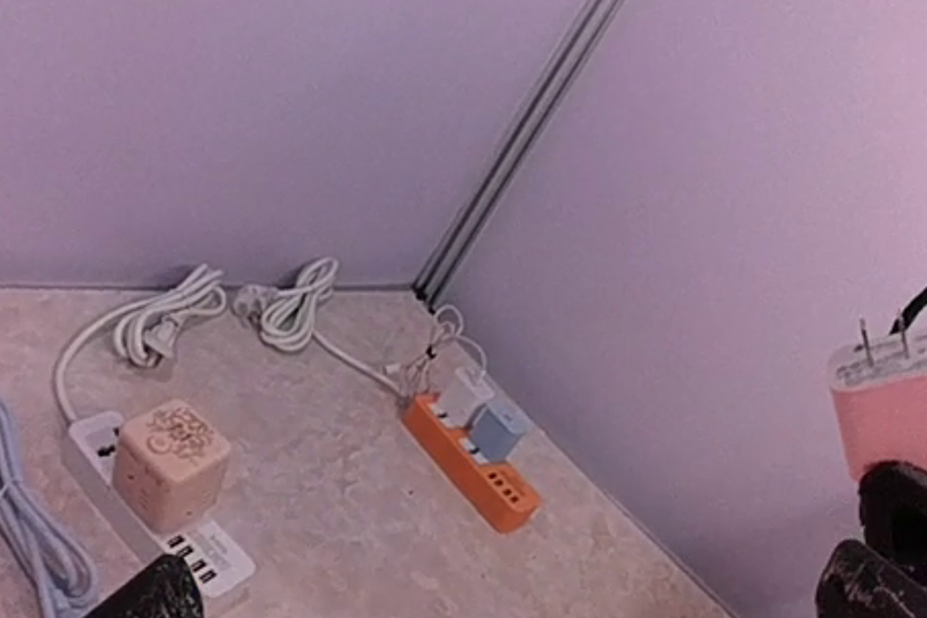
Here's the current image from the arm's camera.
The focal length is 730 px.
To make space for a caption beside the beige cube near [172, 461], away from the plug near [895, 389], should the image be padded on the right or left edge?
left

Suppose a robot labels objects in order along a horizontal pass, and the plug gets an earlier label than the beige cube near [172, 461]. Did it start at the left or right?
right

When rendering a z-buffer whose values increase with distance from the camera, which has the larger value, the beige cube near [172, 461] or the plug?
the beige cube

